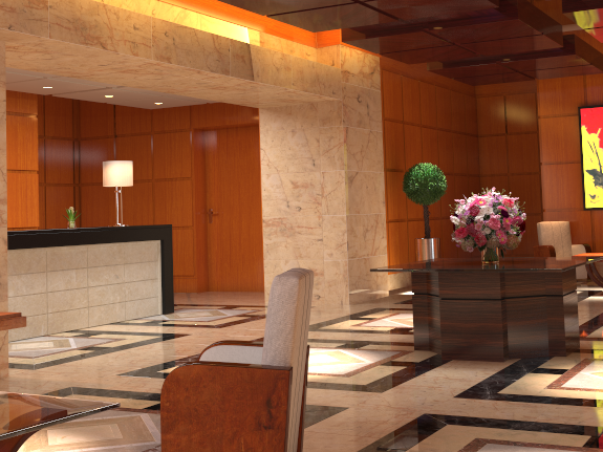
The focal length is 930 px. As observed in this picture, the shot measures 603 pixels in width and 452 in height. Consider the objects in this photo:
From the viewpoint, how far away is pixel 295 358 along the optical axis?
13.6 feet

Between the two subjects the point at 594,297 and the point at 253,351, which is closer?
the point at 253,351

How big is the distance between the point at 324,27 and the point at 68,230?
364 cm

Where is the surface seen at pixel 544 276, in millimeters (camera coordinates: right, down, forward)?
(1999, 410, 7683)

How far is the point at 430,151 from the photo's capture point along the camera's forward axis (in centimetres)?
1620

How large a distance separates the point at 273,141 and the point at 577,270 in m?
5.44

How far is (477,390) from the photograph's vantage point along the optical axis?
636 cm

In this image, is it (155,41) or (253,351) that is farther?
(155,41)

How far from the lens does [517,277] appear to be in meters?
7.61

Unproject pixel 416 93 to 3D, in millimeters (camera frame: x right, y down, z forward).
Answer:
(1969, -2254, 15718)

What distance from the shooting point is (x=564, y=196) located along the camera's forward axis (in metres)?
15.7

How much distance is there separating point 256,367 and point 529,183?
14.9 meters

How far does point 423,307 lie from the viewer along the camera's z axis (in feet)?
26.9

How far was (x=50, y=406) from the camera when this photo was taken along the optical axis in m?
3.79

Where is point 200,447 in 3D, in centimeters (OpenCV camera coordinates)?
(-43, 94, 405)

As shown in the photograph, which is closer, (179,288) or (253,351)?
(253,351)

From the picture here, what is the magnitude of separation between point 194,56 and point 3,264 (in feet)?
9.90

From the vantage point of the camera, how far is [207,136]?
15.5 meters

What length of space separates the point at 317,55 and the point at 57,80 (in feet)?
11.5

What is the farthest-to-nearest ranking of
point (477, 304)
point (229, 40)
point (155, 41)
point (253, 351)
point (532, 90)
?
point (532, 90) > point (229, 40) > point (155, 41) > point (477, 304) > point (253, 351)

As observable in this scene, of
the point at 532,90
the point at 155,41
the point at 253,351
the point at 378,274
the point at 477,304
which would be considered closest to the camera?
the point at 253,351

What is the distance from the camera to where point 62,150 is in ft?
52.7

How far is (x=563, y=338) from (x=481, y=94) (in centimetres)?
1162
